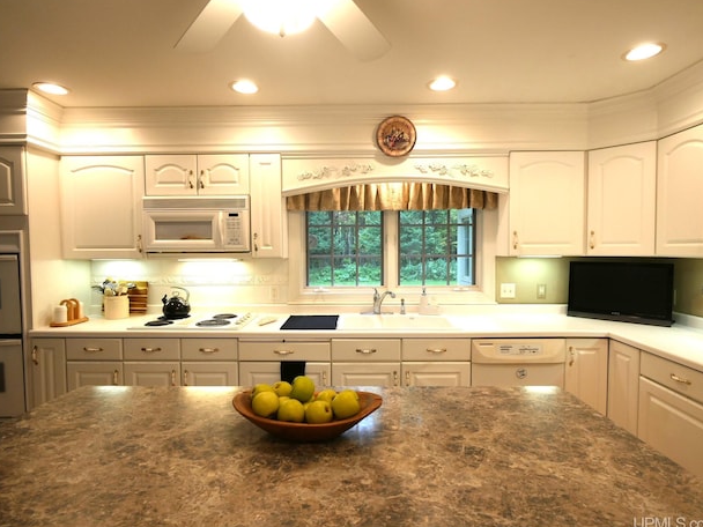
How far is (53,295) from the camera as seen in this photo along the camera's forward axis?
263 centimetres

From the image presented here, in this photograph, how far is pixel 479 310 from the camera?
293cm

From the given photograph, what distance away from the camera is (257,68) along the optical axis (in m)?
2.07

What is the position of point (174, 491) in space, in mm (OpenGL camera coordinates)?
(-363, -467, -784)

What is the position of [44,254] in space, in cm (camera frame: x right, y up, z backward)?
(-205, 6, -257)

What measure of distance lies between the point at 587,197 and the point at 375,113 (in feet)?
5.17

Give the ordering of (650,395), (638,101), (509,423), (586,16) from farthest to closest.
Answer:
1. (638,101)
2. (650,395)
3. (586,16)
4. (509,423)

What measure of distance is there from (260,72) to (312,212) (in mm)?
1166

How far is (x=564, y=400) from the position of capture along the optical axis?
1.23 m

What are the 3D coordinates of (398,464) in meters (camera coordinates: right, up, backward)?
(0.11, -0.46, -0.88)

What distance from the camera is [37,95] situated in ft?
7.98

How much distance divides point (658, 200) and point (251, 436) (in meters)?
2.67

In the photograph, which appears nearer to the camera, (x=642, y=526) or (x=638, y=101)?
(x=642, y=526)

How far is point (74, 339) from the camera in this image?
8.08ft

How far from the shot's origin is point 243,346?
95.6 inches

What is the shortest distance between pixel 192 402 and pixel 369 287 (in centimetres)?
198

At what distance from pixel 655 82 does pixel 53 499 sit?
320 centimetres

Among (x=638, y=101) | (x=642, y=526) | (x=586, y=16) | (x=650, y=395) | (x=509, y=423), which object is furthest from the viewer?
(x=638, y=101)

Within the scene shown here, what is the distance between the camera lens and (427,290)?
3.01m

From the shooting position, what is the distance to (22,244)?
244 cm

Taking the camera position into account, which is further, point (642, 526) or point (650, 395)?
point (650, 395)

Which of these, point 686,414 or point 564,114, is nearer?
point 686,414

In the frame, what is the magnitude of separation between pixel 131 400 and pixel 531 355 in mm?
2140
